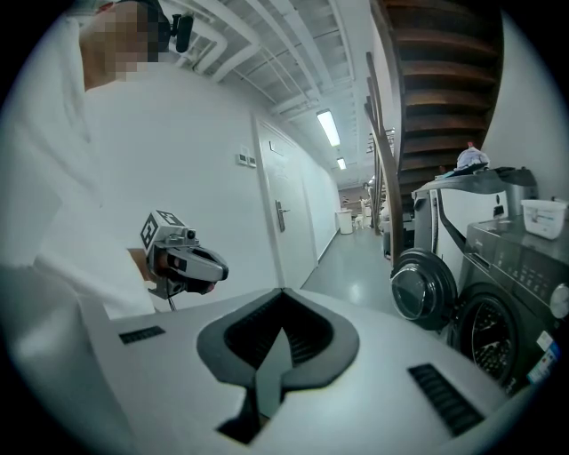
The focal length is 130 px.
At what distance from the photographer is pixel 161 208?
1.644 ft

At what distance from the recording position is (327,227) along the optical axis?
3.130 meters

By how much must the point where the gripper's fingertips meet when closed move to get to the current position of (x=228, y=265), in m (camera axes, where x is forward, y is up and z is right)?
(0.703, -0.208, -0.358)

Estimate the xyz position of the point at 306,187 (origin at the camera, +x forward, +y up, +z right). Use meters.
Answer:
(2.195, 0.646, 0.356)

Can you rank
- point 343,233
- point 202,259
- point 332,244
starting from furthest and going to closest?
point 343,233 > point 332,244 > point 202,259

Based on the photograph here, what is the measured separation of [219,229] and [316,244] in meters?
1.776

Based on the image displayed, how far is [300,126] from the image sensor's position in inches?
88.65

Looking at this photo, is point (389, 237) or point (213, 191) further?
point (389, 237)

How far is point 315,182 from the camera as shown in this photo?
2661mm

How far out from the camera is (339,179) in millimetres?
4195

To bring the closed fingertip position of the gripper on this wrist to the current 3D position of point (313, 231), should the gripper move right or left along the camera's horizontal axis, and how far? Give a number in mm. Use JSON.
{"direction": "right", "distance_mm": 469}

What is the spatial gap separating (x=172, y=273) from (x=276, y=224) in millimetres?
1143

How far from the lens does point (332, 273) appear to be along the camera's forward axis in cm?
190.1

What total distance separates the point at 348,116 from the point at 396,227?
2115 mm

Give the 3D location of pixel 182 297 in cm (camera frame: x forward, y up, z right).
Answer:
(52.9, -36.5, -51.8)

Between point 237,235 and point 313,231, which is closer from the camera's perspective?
point 237,235

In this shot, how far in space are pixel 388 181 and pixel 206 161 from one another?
195.5cm

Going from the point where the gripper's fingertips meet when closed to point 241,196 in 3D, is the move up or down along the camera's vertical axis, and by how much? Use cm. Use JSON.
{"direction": "up", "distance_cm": 26.7}

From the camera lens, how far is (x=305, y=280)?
1.772 metres

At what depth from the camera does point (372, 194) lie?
3192mm

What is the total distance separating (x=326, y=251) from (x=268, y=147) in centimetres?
238.5

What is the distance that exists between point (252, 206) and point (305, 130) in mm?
2345

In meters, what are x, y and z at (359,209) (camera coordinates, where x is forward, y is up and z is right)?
(4.107, 0.531, 2.482)

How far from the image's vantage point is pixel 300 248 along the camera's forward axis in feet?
5.666

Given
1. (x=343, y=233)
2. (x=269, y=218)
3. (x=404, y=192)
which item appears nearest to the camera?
(x=269, y=218)

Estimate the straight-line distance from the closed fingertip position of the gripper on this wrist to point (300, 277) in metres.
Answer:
1.671

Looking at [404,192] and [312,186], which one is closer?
[404,192]
